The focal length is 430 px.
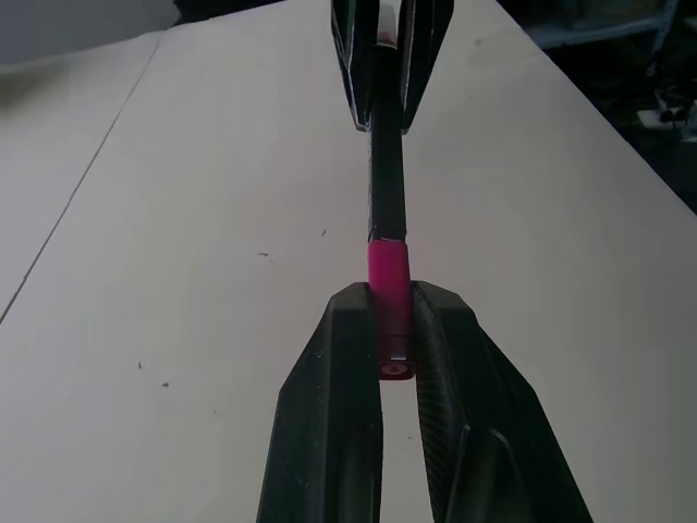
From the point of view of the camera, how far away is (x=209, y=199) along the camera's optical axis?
0.263m

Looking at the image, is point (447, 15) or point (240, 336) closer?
point (447, 15)

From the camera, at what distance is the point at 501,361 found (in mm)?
68

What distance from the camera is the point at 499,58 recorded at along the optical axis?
31.9 cm

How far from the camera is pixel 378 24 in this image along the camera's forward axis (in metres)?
0.122

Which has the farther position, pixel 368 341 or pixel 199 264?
pixel 199 264

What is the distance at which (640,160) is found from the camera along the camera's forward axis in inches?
8.66

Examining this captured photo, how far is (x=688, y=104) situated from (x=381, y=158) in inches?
46.36

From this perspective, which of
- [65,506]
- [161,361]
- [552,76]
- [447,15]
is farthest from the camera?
[552,76]

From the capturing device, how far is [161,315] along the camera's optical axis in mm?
208

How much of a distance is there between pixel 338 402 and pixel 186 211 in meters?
0.227

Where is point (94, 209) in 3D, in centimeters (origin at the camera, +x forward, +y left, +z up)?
(28.3, 17.1, 3.6)

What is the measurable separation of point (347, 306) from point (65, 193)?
1.016ft

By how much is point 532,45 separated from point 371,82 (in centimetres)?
26.8

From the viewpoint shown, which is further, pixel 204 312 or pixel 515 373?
pixel 204 312

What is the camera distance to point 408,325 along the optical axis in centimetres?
9.0

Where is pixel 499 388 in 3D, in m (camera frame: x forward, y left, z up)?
(0.064, -0.023, -0.019)

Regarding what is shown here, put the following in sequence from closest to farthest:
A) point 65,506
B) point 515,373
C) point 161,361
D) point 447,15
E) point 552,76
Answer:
point 515,373
point 447,15
point 65,506
point 161,361
point 552,76

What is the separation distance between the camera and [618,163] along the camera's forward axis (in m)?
0.222

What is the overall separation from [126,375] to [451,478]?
171 mm

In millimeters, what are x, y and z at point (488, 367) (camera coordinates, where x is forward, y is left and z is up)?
(66, -22, -16)

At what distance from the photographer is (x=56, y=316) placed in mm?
223

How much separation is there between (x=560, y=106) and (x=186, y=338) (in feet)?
0.841
